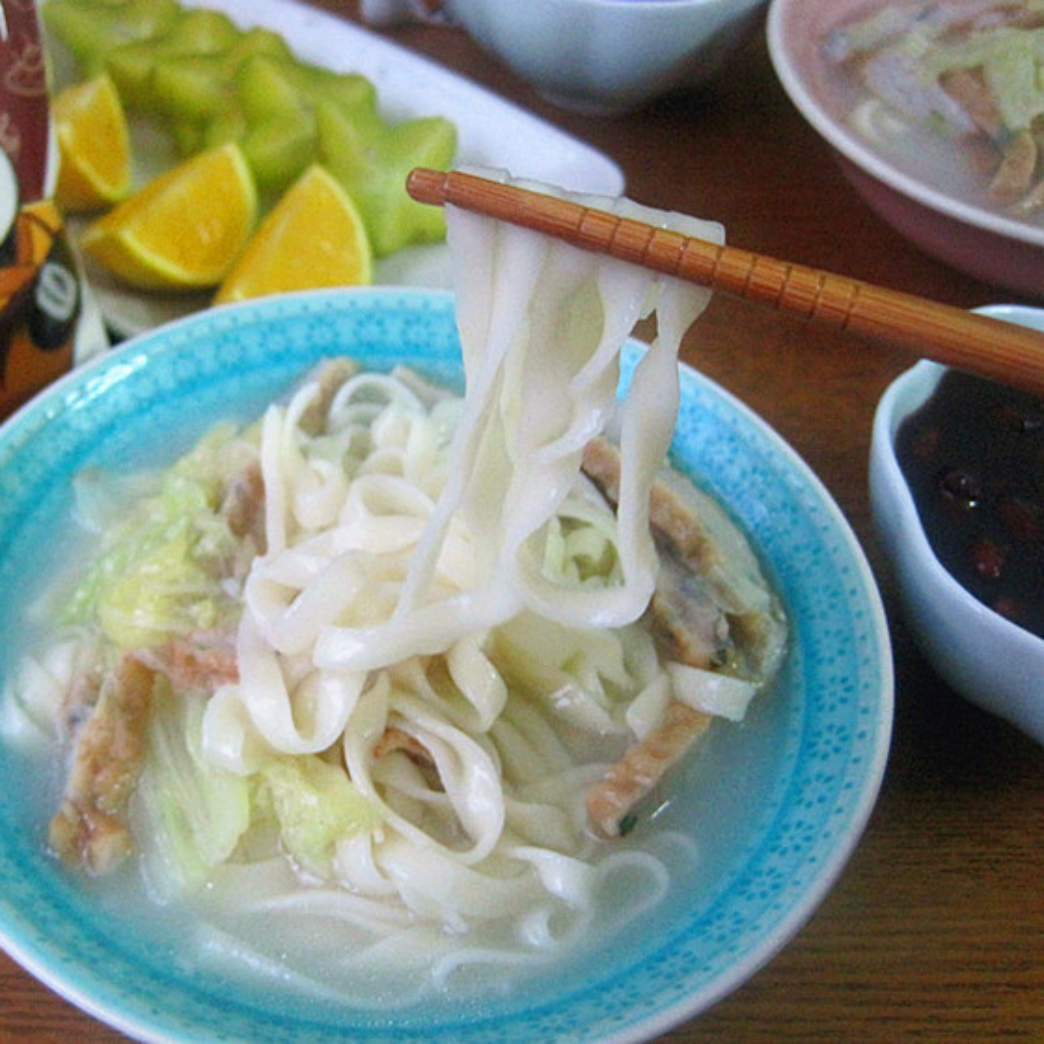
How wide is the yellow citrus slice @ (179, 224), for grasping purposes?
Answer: The yellow citrus slice @ (179, 224) is roughly 0.034 meters across.
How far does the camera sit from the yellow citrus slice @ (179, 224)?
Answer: The camera sees the yellow citrus slice @ (179, 224) at a depth of 0.454 meters.
